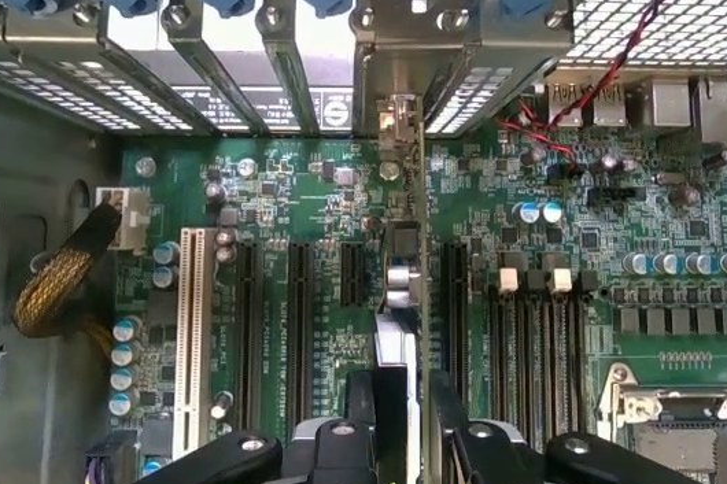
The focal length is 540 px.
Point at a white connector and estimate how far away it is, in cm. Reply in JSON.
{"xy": [130, 200], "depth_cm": 20.4}
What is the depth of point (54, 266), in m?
0.152
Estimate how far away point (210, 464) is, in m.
0.084
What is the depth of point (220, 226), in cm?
22.1
